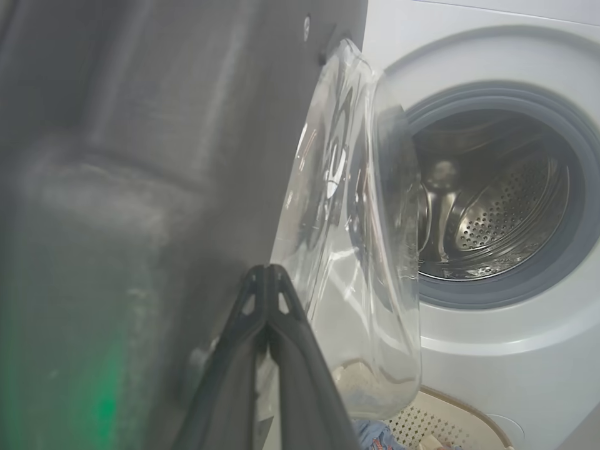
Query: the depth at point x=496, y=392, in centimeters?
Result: About 53.5cm from the camera.
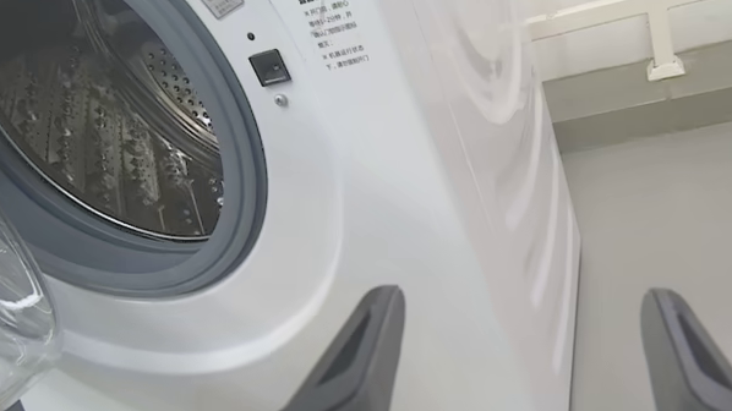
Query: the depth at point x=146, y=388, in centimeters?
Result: About 66.5cm from the camera.
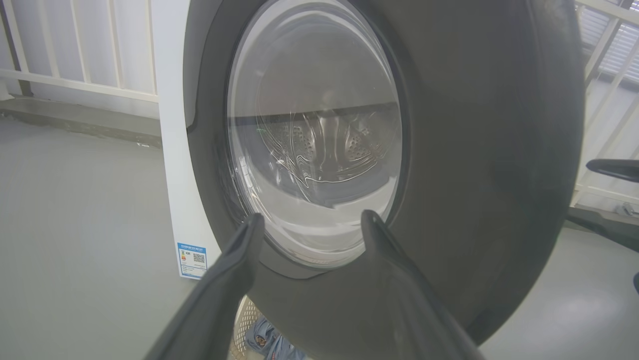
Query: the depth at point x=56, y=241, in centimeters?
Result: About 66.6cm from the camera.
